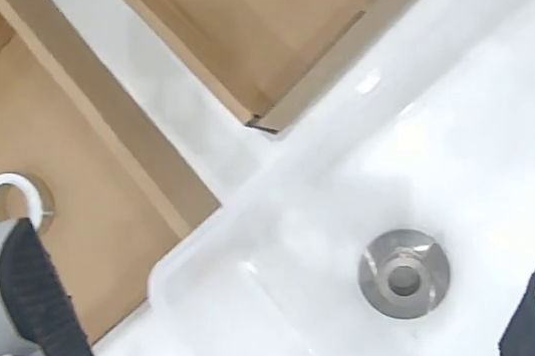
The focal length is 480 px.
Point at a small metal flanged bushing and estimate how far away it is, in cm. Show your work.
Pixel: (405, 271)
Opposite edges: (358, 274), (450, 274)
Span in the image = 450 - 358 = 92 px
Physical span: about 5.4 cm
Depth = focal length * physical span / span in the image = 480 * 5.4 / 92 = 28.2 cm
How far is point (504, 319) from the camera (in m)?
0.29
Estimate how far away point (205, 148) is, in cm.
31.9
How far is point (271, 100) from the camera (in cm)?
30.0
